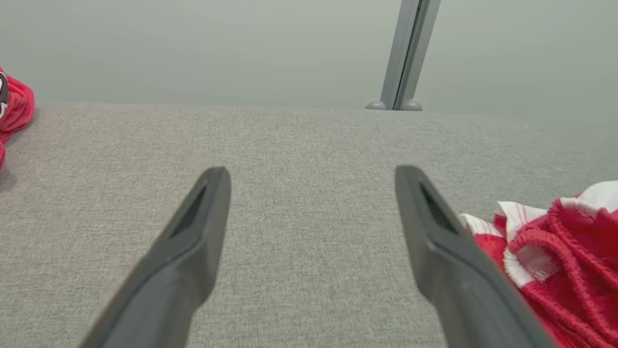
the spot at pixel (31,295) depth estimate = 21.3 cm
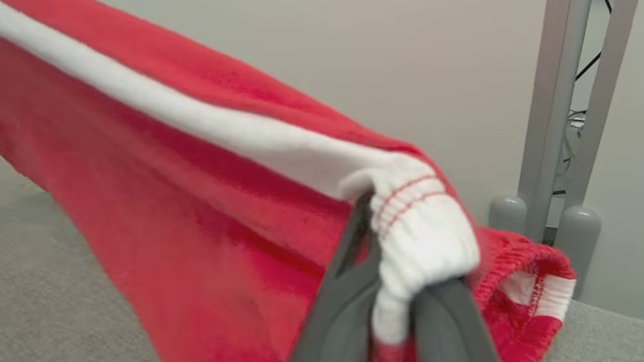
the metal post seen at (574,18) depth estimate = 34.4 cm
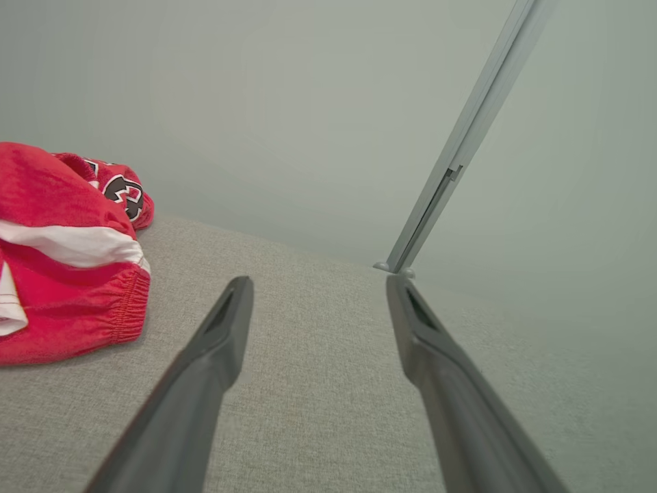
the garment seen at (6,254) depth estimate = 22.5 cm
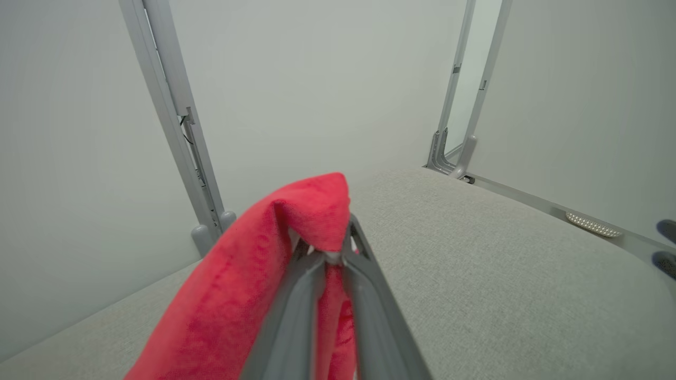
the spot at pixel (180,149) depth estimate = 51.9 cm
